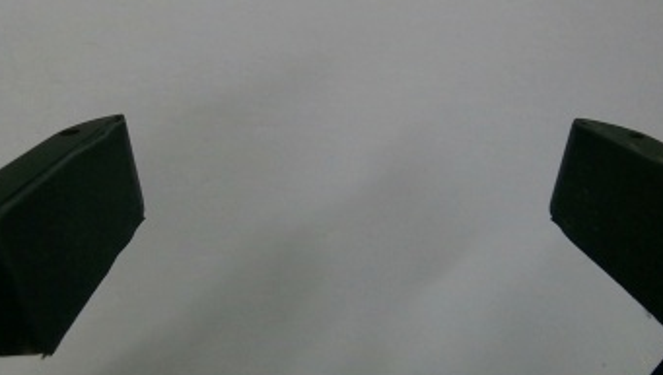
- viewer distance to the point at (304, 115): 17.7 cm
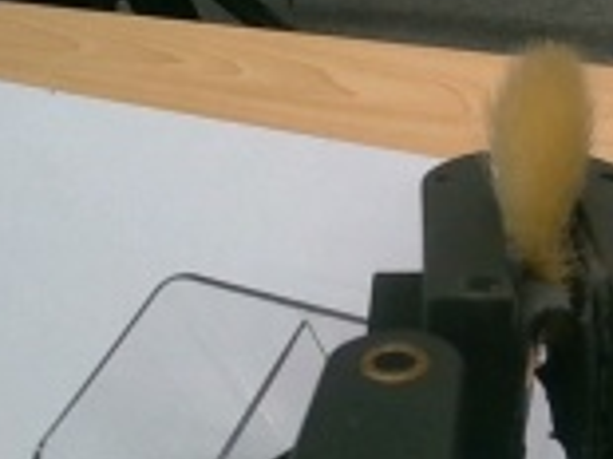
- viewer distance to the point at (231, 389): 25.6 cm
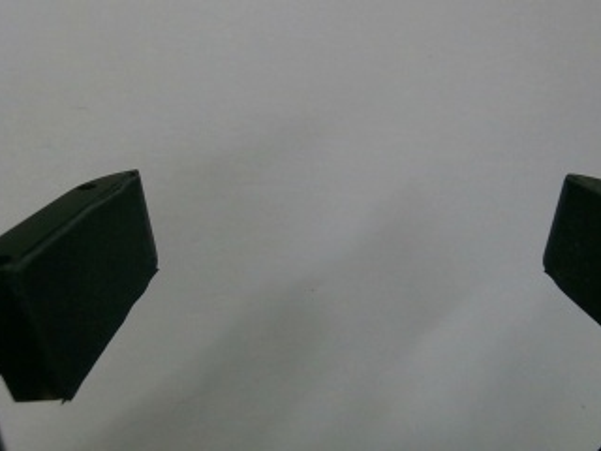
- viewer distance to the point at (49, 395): 6.6 cm
